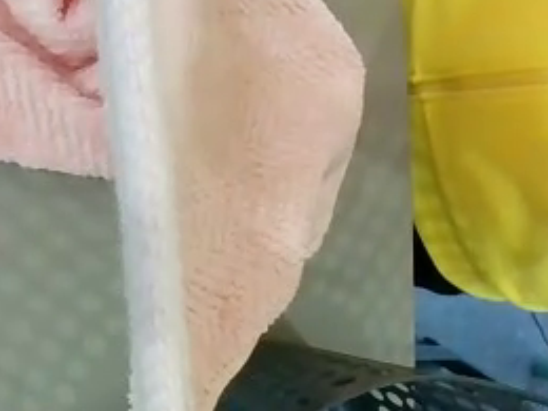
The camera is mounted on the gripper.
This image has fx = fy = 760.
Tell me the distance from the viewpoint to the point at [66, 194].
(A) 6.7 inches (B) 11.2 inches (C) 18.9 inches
C
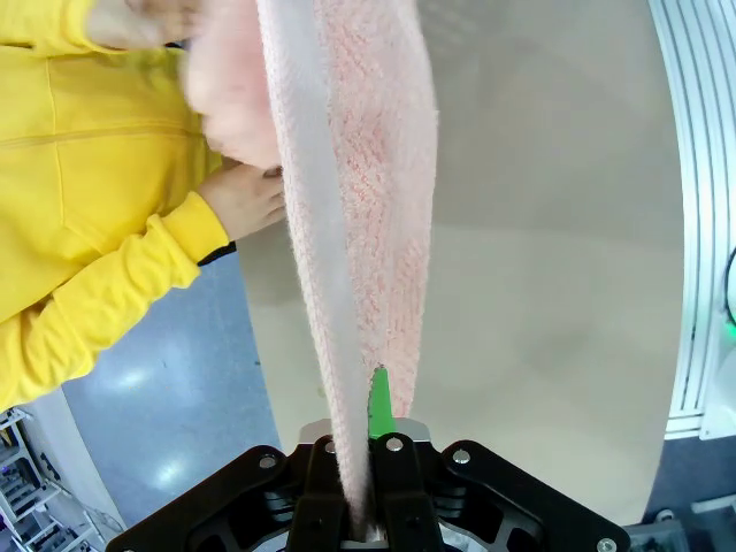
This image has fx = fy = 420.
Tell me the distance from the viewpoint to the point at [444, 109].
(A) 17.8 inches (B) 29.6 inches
A
